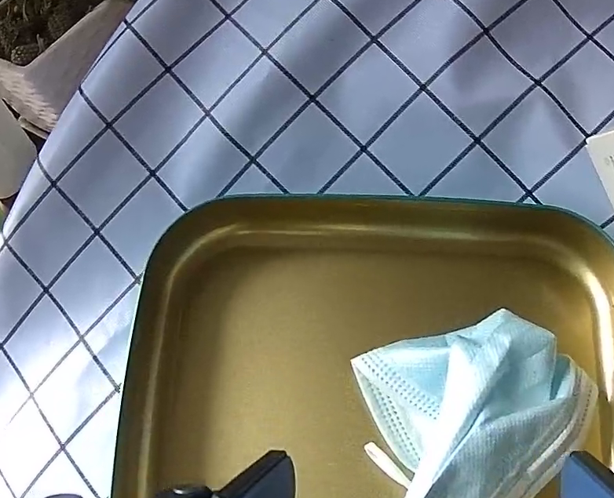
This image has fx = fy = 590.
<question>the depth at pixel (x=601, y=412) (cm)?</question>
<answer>Around 21.5 cm</answer>
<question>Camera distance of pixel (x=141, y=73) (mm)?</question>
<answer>Around 281 mm</answer>
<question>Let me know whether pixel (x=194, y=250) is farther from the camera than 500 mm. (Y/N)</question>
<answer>N</answer>
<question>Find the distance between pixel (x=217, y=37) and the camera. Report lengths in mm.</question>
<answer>Around 283 mm</answer>
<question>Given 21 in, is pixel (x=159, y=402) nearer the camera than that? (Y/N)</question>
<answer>Y</answer>
